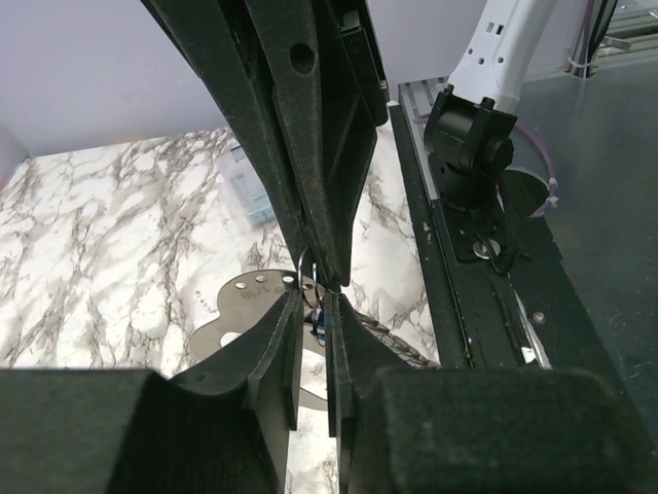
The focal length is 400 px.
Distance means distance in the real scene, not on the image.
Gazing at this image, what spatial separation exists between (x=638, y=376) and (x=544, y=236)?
17.4cm

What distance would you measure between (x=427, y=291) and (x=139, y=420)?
17.33 inches

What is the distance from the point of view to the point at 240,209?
586mm

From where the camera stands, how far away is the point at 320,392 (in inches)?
15.59

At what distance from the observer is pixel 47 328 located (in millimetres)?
499

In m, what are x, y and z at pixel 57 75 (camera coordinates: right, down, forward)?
(-0.476, -0.304, 0.688)

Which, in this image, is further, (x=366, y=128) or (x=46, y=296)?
(x=46, y=296)

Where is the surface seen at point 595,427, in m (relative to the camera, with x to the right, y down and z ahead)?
(0.020, 0.014, 0.031)

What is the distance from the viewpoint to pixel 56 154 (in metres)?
0.770

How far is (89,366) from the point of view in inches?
17.88

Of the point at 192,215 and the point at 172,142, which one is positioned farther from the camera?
the point at 172,142

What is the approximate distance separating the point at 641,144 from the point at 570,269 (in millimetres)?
249

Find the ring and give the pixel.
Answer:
(305, 277)

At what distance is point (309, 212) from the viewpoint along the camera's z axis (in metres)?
0.145

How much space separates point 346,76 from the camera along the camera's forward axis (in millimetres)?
159

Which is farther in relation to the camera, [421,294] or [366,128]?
[421,294]

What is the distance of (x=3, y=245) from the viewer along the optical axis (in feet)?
2.030

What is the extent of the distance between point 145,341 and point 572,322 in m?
0.462
